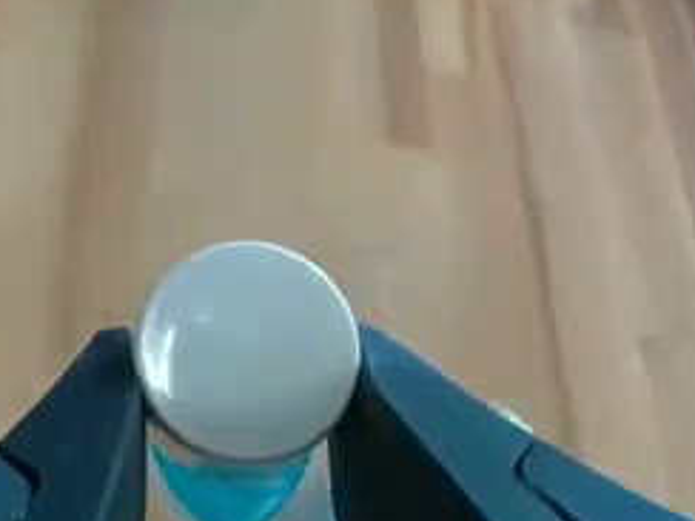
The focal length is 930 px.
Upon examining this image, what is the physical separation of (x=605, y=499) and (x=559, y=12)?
491 millimetres

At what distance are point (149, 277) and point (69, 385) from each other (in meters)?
0.300

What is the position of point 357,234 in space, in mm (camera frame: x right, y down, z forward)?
(3, -12, 420)

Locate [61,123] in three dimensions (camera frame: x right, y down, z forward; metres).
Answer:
(-0.128, -0.062, 0.401)

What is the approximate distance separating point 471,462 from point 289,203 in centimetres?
34.7

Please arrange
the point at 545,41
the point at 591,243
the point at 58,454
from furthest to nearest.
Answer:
the point at 545,41, the point at 591,243, the point at 58,454

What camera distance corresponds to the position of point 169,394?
3.44 inches

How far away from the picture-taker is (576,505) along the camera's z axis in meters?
0.071

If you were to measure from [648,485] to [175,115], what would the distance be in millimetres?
252

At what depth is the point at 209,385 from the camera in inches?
3.48

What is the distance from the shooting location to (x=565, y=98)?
1.637 ft

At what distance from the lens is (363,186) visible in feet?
1.426

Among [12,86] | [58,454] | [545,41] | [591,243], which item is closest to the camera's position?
[58,454]

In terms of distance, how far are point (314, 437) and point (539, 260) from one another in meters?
0.365

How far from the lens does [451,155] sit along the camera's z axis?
459mm

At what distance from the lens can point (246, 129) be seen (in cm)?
43.0

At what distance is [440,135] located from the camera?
0.463 m

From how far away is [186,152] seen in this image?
0.414m

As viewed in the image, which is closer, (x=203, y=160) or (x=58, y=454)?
(x=58, y=454)

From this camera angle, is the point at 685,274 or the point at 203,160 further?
the point at 685,274

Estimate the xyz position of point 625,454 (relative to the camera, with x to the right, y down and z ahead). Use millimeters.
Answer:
(109, 78, 409)

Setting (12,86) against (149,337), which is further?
(12,86)

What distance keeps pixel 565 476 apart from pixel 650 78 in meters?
0.483
